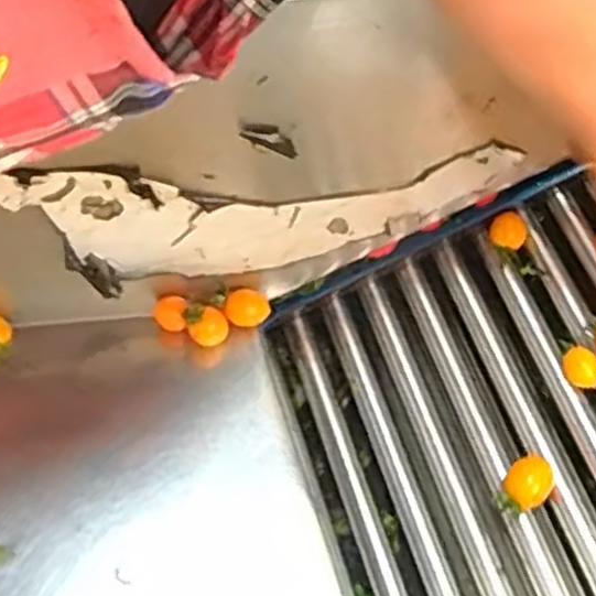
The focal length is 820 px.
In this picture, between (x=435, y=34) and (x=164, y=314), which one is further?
(x=164, y=314)

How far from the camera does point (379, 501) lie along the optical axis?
22.54 inches

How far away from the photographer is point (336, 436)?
1.963ft

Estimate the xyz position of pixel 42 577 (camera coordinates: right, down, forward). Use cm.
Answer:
(-13.8, 15.2, 49.8)

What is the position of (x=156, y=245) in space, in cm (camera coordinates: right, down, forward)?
(-8.9, -3.5, 54.1)

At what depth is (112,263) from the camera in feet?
1.783

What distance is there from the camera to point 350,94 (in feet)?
1.606

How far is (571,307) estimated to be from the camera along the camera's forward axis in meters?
0.557

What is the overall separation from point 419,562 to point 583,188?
287 mm

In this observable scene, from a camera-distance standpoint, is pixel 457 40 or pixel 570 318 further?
pixel 570 318

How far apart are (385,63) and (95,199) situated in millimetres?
194

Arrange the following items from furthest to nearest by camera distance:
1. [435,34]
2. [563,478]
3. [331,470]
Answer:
[331,470], [563,478], [435,34]

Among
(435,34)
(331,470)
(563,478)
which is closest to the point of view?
(435,34)

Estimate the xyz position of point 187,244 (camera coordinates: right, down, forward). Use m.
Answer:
(-0.070, -0.036, 0.545)

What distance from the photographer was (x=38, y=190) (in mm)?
502

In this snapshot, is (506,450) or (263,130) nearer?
(263,130)

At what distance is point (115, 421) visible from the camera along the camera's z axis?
71.5cm

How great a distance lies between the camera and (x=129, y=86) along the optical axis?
252mm

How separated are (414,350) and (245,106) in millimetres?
223

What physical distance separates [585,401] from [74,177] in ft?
1.163

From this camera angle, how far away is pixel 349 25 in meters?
0.461

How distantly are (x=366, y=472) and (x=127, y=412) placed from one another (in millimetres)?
236

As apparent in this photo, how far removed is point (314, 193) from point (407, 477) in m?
0.205
